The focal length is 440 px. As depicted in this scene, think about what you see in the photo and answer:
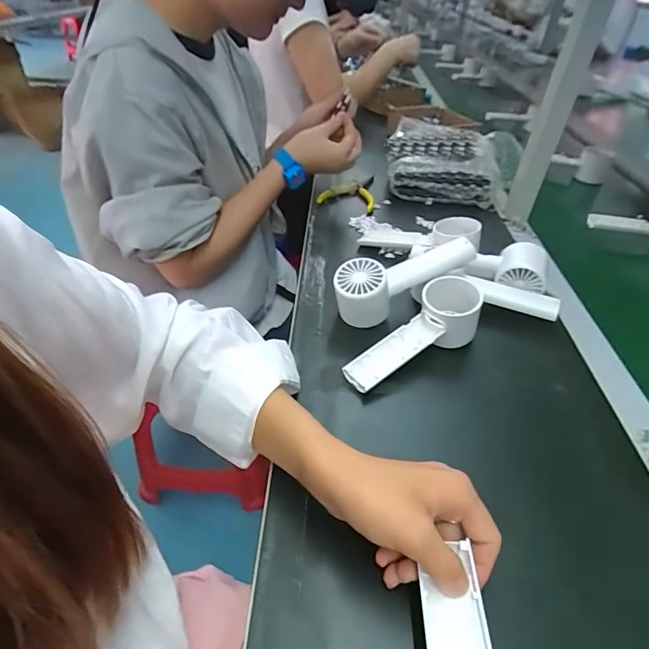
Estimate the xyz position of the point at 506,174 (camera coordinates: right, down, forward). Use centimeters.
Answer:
(33.3, -27.4, 80.4)

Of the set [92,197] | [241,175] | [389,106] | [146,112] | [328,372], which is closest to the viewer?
[328,372]

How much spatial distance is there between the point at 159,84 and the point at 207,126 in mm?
77

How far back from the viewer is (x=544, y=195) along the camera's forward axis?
0.93 meters

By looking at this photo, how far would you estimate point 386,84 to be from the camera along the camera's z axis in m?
1.17

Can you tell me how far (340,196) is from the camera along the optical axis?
745 mm

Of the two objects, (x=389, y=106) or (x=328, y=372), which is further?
(x=389, y=106)

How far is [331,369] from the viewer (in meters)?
0.43

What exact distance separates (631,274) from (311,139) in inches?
21.72

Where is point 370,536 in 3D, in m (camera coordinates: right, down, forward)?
(0.027, 0.123, 0.256)

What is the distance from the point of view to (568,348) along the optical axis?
453 millimetres

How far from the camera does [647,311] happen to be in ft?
2.42

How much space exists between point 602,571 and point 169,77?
623mm

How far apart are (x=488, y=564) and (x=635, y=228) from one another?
592 mm

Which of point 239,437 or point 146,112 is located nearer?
point 239,437

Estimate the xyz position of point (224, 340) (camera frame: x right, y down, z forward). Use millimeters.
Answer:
(-80, 13, 351)

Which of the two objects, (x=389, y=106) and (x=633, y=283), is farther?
(x=389, y=106)

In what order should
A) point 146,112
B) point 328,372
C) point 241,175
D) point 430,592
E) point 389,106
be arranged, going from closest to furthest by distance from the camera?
point 430,592 → point 328,372 → point 146,112 → point 241,175 → point 389,106

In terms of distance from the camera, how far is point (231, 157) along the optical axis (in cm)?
63.4

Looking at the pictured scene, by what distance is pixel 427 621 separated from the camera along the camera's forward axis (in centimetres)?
24.4

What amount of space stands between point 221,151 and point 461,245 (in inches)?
14.13

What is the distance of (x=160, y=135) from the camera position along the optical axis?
0.52 metres

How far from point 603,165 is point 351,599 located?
911 mm
